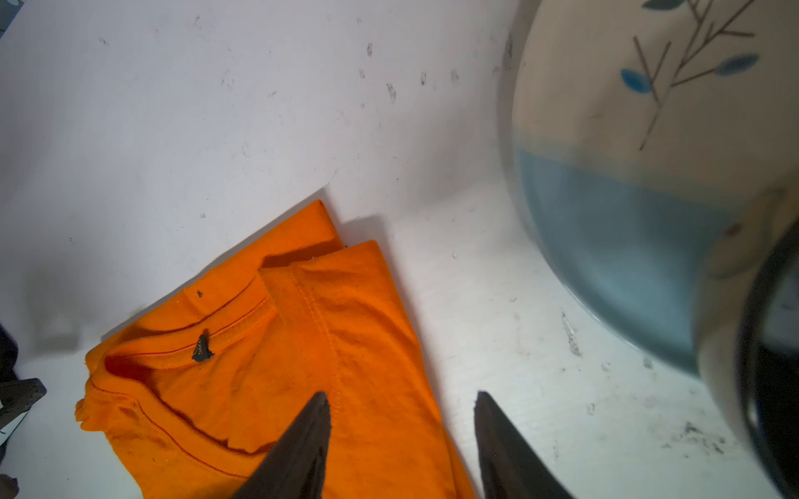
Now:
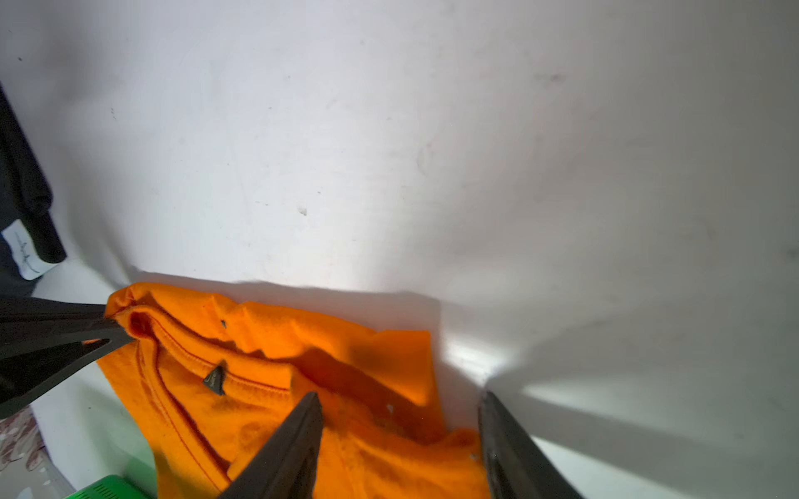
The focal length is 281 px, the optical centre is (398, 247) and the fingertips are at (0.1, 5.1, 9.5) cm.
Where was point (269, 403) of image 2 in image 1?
[247, 329]
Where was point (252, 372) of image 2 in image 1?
[228, 317]
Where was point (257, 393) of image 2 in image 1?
[235, 328]
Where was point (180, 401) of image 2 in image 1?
[175, 407]
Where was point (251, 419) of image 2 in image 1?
[237, 358]
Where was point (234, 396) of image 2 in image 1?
[219, 347]
